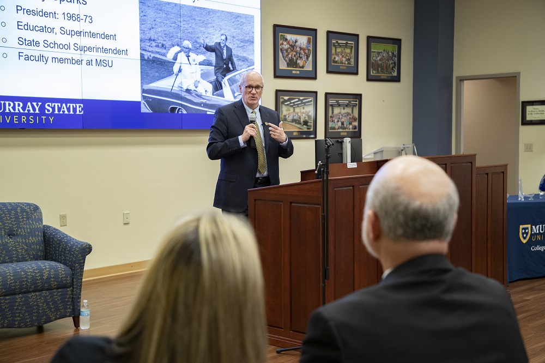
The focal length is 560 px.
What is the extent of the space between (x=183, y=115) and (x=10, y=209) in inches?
86.0

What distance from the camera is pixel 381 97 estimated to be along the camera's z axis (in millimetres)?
8016

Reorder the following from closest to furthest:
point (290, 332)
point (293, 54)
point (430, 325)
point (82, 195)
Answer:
point (430, 325) < point (290, 332) < point (82, 195) < point (293, 54)

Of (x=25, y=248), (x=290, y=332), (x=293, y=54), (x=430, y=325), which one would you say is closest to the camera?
(x=430, y=325)

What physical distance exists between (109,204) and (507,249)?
380cm

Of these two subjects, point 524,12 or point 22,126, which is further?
point 524,12

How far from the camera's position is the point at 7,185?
194 inches

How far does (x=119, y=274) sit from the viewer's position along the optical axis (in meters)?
5.58

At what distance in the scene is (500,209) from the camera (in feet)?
15.7

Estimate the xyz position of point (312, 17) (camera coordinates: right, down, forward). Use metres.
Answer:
(0.51, -2.10, 7.19)

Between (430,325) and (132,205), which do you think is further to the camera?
(132,205)

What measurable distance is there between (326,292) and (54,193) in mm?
3064

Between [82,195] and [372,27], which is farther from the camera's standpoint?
[372,27]

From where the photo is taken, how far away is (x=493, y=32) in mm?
7984

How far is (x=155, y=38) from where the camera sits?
5.64 metres

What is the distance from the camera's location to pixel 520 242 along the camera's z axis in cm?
529

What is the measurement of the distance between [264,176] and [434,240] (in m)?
2.85

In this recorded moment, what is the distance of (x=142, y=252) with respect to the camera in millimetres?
5824

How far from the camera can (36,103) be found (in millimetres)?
4926

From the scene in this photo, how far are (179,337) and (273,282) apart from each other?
2.73 m

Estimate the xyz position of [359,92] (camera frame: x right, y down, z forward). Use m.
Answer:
(1.20, -1.22, 7.73)

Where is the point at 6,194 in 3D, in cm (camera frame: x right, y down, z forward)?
(-234, 11, 492)

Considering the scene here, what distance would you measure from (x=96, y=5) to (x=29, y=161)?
157 cm
